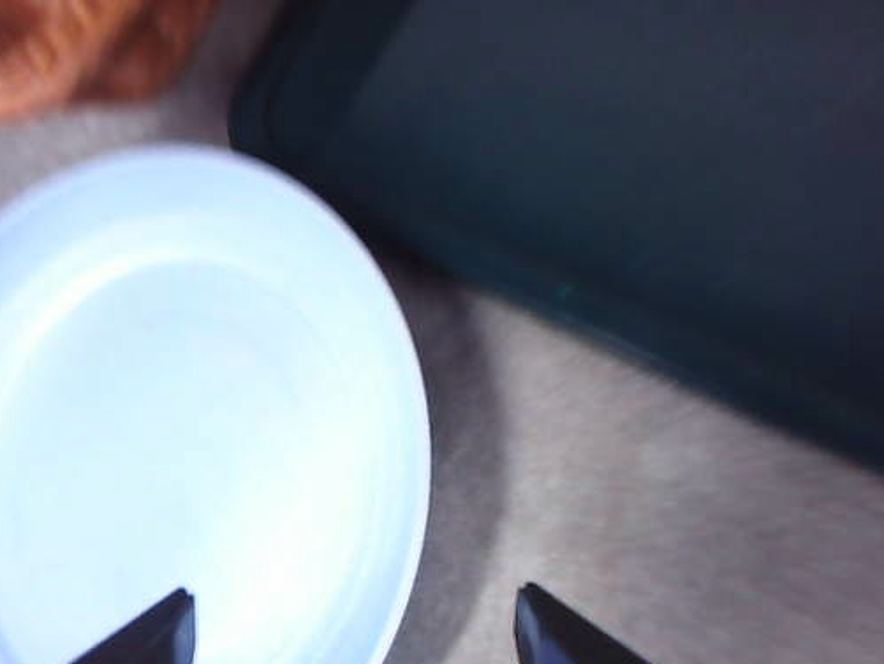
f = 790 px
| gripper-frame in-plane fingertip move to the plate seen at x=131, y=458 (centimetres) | left 7.4, then down 3.4 |
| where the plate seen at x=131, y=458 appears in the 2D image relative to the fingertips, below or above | above |
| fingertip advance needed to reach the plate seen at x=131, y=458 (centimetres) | 13.5 |
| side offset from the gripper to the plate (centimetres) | left 7.4 |
